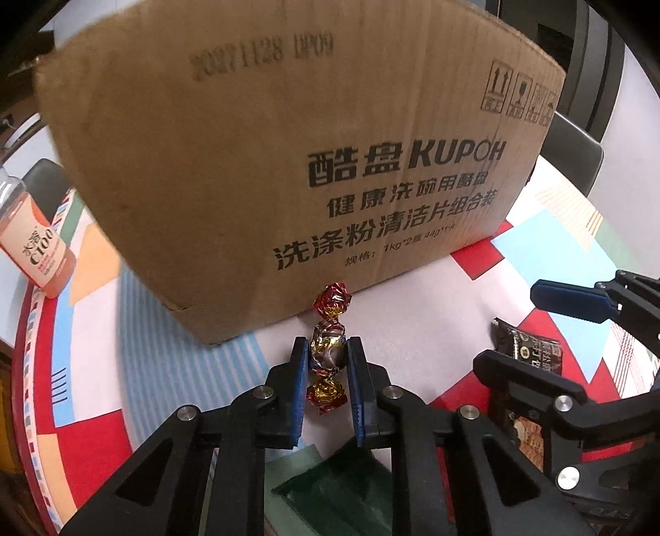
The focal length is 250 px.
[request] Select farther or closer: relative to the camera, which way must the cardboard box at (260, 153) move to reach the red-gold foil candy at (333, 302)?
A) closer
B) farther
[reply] B
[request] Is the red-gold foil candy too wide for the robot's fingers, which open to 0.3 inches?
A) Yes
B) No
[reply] A
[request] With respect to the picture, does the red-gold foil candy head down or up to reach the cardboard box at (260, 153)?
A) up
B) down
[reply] A
